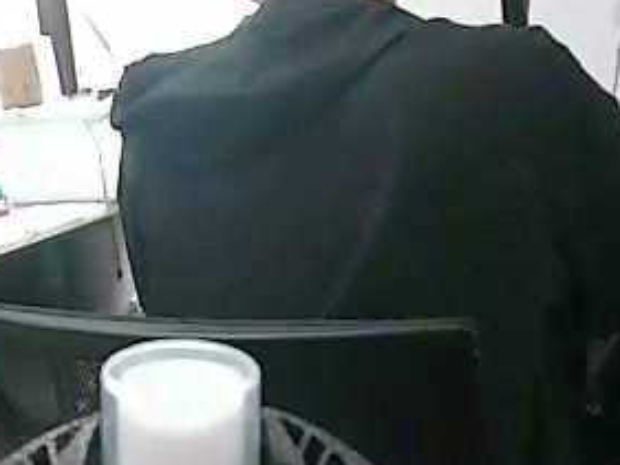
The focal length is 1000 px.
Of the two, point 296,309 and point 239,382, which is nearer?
point 239,382

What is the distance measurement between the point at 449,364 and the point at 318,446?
1.850ft

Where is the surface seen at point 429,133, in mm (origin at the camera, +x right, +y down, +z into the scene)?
(89, -75, 765)

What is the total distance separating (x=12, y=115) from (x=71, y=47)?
0.244 metres

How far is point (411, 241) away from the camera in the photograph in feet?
2.546

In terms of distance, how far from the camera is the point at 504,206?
780 mm

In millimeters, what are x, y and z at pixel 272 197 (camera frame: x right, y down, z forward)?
(-31, -29, 811)

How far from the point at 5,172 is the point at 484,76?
212.4 centimetres

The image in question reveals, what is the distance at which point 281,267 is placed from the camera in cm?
81.4

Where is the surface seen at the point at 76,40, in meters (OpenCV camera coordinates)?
(-0.609, -0.500, 2.589)

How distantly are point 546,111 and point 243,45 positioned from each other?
25.5cm

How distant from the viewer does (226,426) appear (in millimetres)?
121

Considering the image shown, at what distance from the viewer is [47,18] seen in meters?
2.598

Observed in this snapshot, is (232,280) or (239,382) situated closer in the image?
(239,382)

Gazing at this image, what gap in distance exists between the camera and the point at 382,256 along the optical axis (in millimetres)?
778

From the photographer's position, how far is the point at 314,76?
0.793 m

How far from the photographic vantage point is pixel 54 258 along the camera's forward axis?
2478mm

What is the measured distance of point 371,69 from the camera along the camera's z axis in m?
0.793
